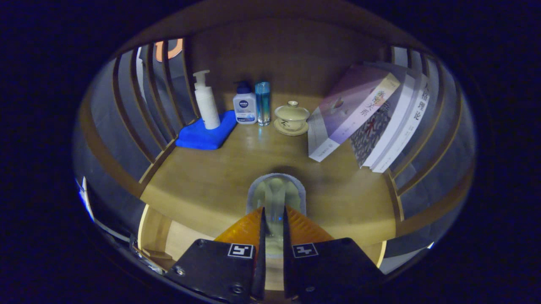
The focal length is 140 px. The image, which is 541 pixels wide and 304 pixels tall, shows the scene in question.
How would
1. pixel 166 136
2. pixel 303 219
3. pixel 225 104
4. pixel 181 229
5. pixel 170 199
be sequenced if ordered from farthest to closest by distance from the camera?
pixel 225 104 → pixel 166 136 → pixel 170 199 → pixel 181 229 → pixel 303 219

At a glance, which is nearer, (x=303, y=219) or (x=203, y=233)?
(x=303, y=219)

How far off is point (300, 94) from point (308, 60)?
10.6 cm

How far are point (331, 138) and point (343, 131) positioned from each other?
0.085ft

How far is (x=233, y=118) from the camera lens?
34.9 cm

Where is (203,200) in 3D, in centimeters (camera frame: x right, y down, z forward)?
(-11.9, 9.0, 19.4)

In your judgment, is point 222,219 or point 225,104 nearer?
point 222,219

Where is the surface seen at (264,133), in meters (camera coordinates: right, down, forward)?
(-0.025, -0.059, 0.331)

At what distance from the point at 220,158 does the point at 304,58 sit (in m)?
0.32

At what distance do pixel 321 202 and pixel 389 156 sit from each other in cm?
17.4

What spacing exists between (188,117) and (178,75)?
0.16m

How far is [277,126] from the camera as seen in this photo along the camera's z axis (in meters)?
0.32

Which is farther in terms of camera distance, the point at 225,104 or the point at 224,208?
the point at 225,104

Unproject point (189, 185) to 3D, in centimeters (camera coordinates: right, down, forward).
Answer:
(-15.9, 6.9, 21.2)

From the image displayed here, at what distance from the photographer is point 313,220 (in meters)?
0.17

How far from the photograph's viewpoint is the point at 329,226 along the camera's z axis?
0.16 meters

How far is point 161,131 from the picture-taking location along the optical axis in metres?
0.24

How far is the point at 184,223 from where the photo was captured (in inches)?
6.15

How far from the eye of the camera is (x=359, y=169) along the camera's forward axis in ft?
0.79

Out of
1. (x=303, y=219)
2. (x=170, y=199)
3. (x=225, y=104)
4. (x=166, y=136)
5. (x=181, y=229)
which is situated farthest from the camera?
(x=225, y=104)

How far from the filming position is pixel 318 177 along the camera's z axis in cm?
23.3

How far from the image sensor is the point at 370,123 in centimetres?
21.5

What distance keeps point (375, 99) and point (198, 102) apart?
0.36 meters
